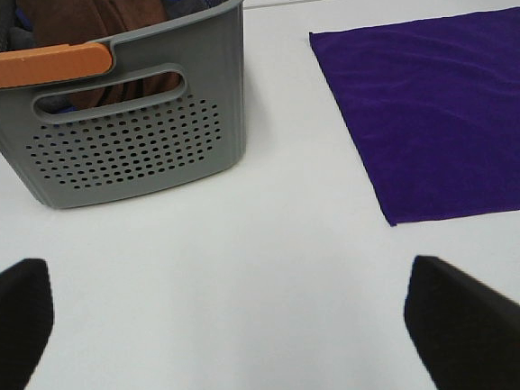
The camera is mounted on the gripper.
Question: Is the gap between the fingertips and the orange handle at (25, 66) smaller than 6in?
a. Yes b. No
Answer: b. No

